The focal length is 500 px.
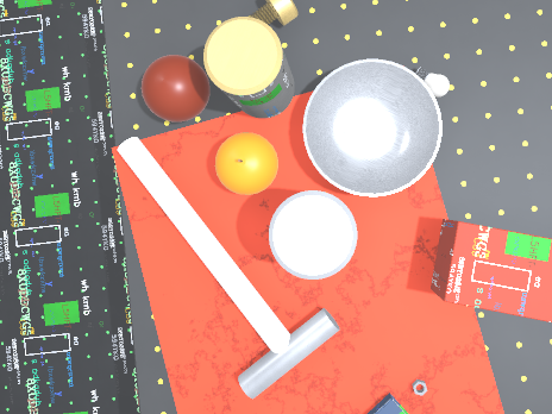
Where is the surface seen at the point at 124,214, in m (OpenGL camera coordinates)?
(-0.161, -0.008, -0.546)

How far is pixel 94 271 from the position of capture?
3.884 feet

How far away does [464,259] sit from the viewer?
1.428ft

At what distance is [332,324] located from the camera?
49.1 centimetres

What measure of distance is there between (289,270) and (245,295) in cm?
10.4

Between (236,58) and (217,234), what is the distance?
0.655 ft

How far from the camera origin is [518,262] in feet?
1.408

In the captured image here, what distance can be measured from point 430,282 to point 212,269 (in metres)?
0.222

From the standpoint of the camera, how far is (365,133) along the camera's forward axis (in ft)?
1.666

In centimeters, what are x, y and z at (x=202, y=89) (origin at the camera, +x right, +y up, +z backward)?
(-7.1, 11.5, -48.7)

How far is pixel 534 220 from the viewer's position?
492 mm

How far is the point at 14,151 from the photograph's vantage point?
1206 mm

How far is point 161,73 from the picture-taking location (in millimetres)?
472

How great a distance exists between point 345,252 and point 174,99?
0.718ft

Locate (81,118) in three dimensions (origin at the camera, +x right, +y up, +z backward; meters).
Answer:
(-0.451, 0.207, -1.186)

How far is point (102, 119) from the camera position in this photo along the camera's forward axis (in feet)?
3.869
